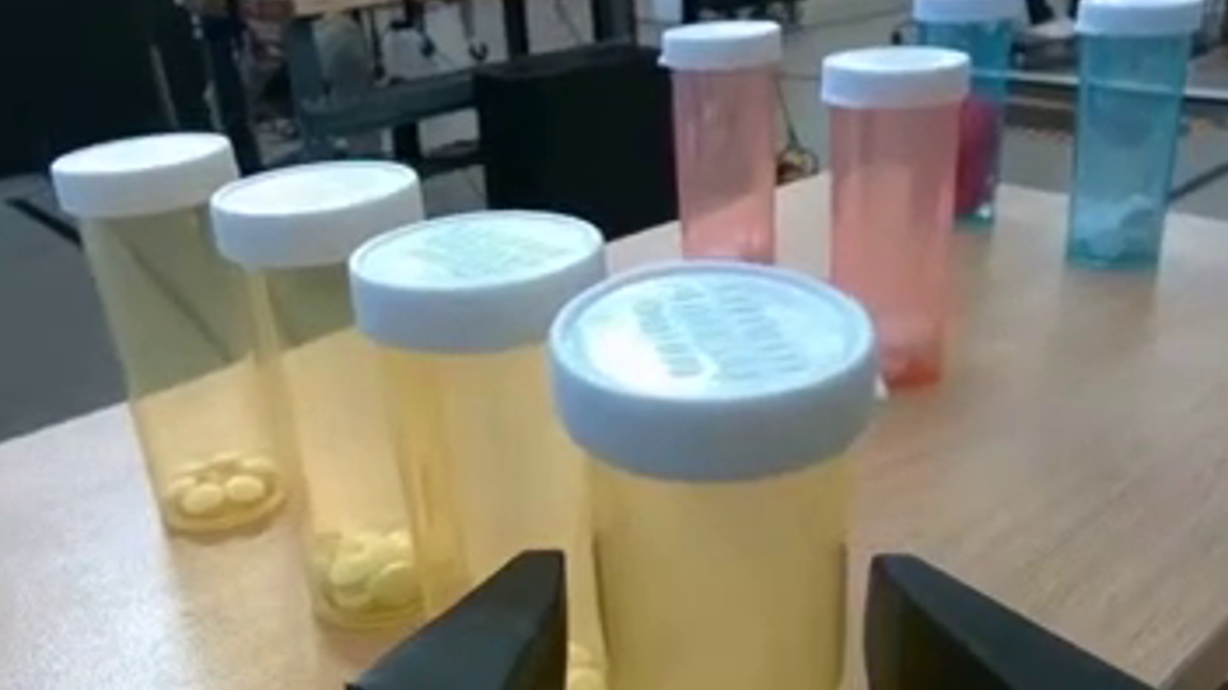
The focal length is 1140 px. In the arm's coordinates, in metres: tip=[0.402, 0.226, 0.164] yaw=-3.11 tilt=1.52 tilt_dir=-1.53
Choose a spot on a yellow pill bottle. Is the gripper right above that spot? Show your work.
Yellow pill bottle: at (711, 614)
Spot straight below the gripper: (738, 609)
Gap right in the image ≈ -0.004 m
Gap up in the image ≈ -0.017 m
Image right, in the arm's axes = (cos(yaw), sin(yaw)) = (cos(-3.11), sin(-3.11)) = (-1.000, -0.032)
Image up, in the arm's axes = (-sin(yaw), cos(yaw)) = (0.032, -1.000)
Move = gap right × image right + gap up × image up = -0.004 × (-1.000, -0.032) + (-0.017) × (0.032, -1.000) = (0.003, 0.017) m
Target = tip + move = (0.402, 0.226) + (0.003, 0.017) = (0.405, 0.243) m
Length of the move = √(0.003² + 0.017²) = 0.017 m
Lined up (within 0.02 m)? 0.017 < 0.02, so yes
